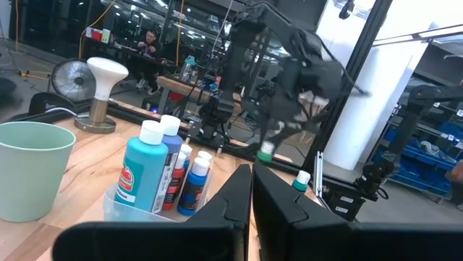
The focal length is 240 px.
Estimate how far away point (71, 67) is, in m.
2.800
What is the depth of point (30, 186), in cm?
27.0
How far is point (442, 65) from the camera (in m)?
3.733
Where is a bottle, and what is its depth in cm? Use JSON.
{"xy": [145, 156], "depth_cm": 27.6}
